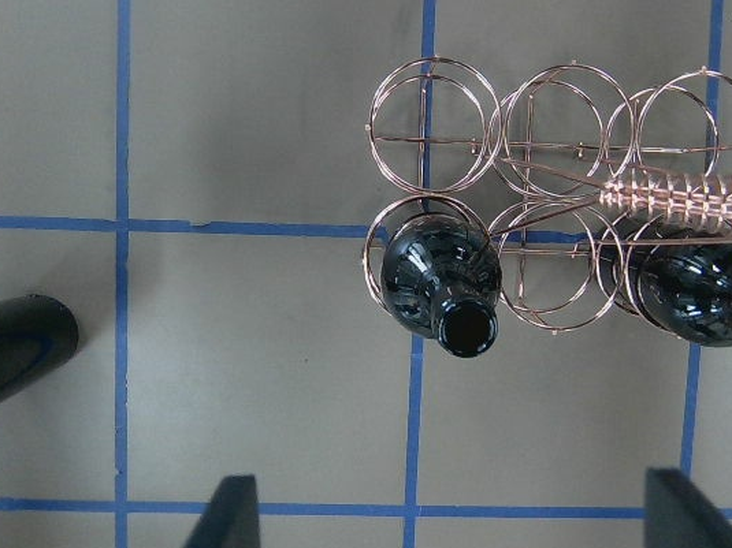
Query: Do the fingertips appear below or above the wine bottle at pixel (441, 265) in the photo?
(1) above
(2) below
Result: (2) below
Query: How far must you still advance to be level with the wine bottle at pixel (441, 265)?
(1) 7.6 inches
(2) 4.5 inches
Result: (1) 7.6 inches
